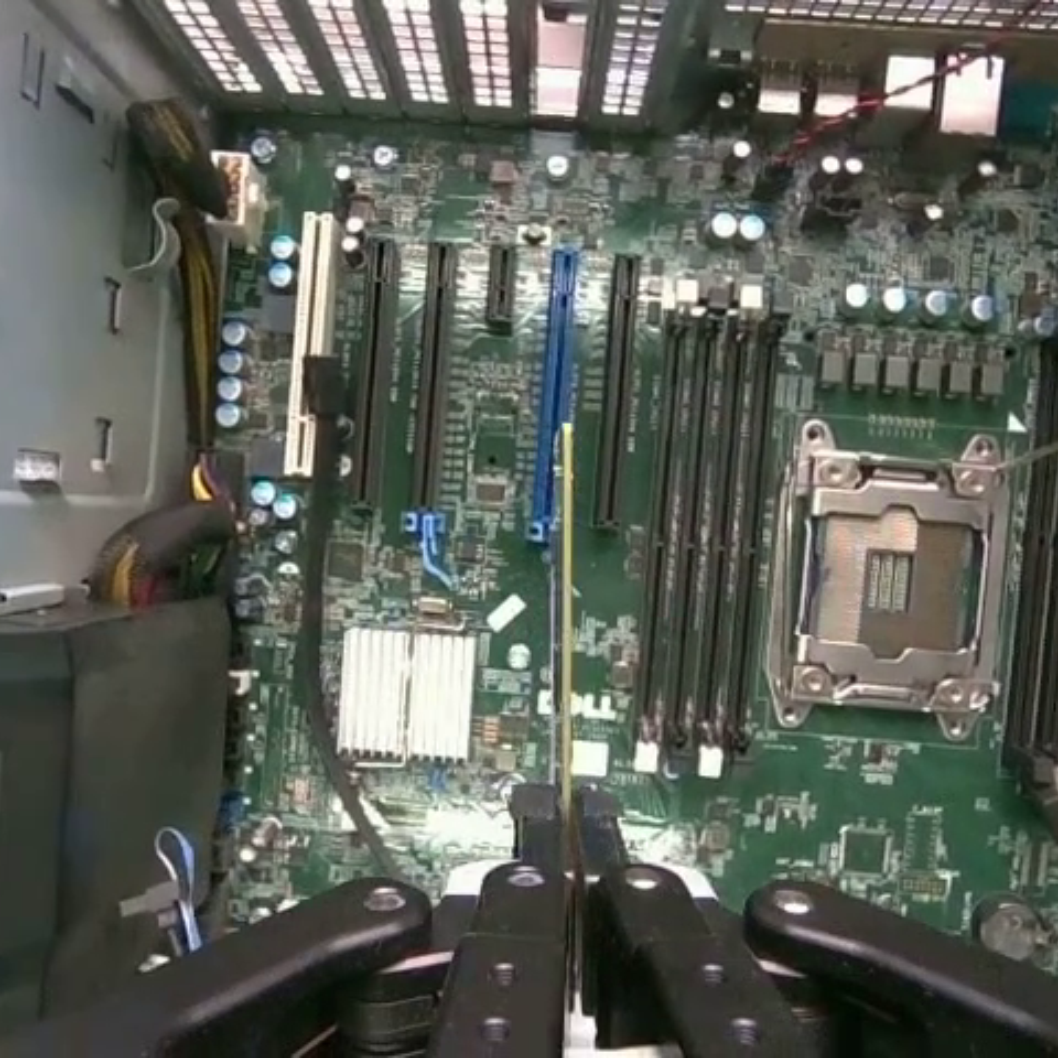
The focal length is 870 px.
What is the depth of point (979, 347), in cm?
28.4
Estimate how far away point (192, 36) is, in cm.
24.6
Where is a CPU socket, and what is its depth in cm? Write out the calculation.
Position in the image: (891, 541)
Edges: (879, 709), (899, 456)
Apparent span = √((899 - 879)² + (709 - 456)²) = 254 px
True span ≈ 8.3 cm
Distance = focal length × true span / apparent span = 870 × 8.3 / 254 = 28.4 cm
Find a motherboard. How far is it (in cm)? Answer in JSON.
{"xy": [695, 402], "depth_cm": 28.5}
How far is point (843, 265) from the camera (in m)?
0.286
